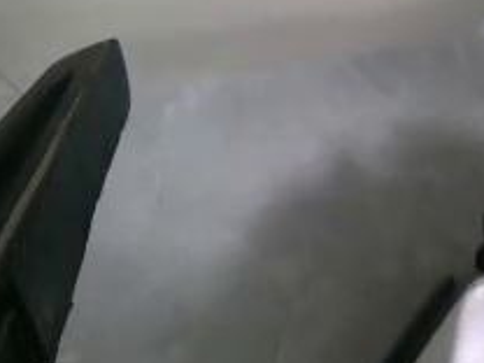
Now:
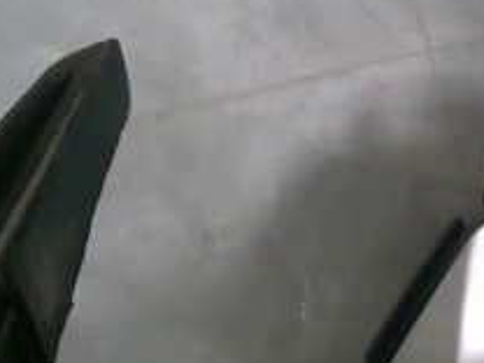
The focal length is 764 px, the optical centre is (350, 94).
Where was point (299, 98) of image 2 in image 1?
hidden
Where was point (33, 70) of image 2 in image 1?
[215, 255]
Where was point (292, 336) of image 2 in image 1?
out of view
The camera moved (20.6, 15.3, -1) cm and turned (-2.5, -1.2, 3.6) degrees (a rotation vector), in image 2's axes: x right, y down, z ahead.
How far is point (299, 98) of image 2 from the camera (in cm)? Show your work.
In image 1: hidden, so can't triangulate
Estimated depth ≈ 77.1 cm
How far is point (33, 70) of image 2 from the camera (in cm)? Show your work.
In image 1: (215, 255)
Lens distortion: small
Without the rotation = (215, 255) rotated by (2.5, 1.2, -3.6) degrees = (242, 228)
Shift in x = 242 - 33 = 209 px
Pixels from centre = 242 - 350 = -108 px
Depth = (focal length × move right - pixels from centre × move ahead) / shift = (764 × 20.6 - (-108) × (-1)) / 209 = (15738.4 - 108) / 209 = 15630.4 / 209 = 74.8 cm
